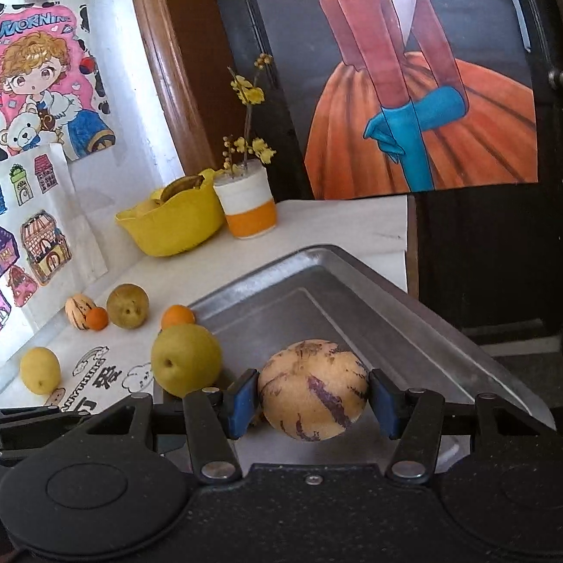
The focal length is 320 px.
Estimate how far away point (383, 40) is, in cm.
53.3
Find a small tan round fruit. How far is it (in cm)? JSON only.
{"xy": [128, 302], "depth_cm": 32.2}
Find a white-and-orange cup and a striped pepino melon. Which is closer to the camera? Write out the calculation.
White-and-orange cup: at (246, 200), depth: about 44.4 cm
Striped pepino melon: at (314, 386), depth: about 11.6 cm
Depths: 11.6 < 44.4
Answer: striped pepino melon
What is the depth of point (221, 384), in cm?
23.2
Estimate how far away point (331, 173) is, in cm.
75.7
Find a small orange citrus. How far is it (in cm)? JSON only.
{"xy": [176, 313], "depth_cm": 28.7}
